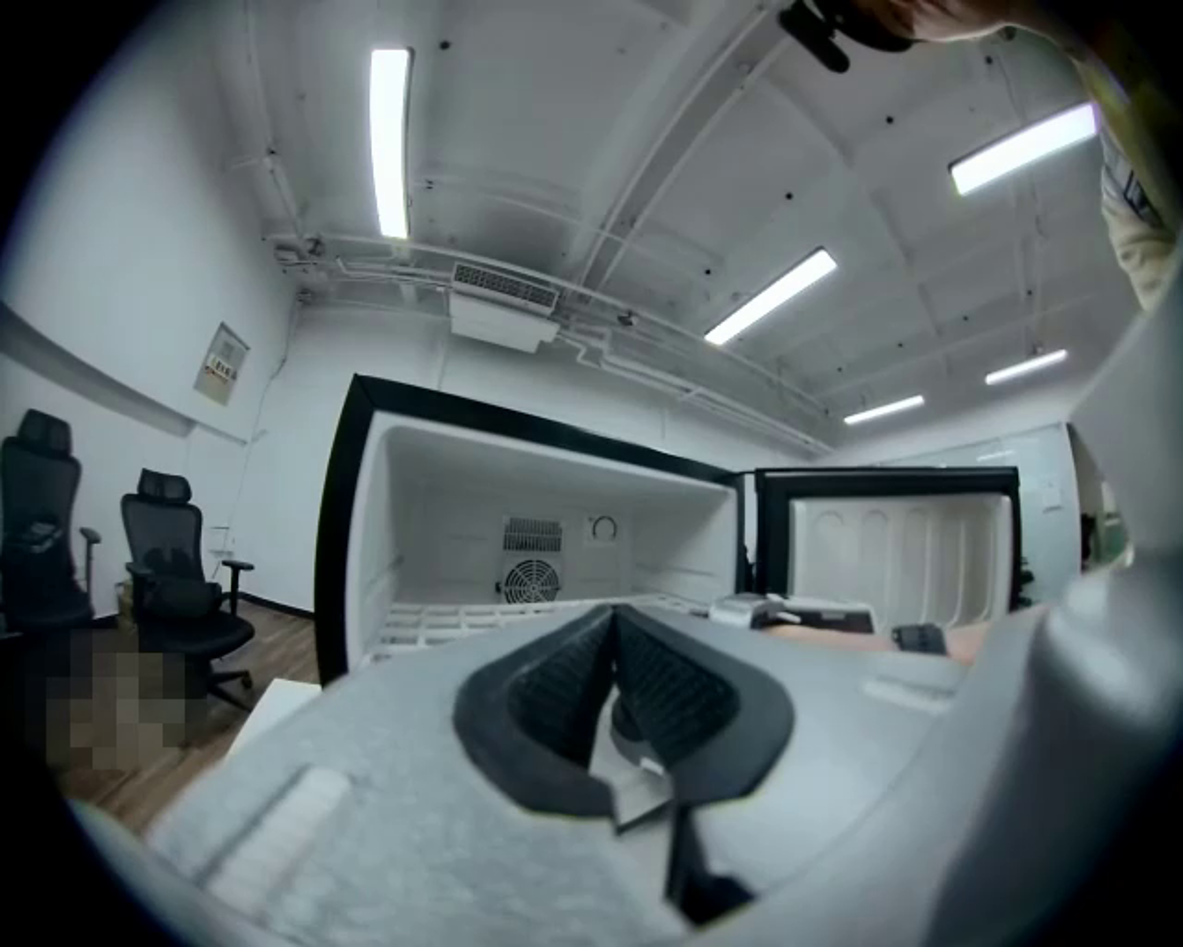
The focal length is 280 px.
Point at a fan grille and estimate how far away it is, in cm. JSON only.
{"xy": [531, 579], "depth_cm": 38.7}
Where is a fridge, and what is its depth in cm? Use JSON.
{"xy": [470, 518], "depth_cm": 35.9}
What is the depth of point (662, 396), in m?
3.509
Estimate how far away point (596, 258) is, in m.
2.089
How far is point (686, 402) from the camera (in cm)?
358.5
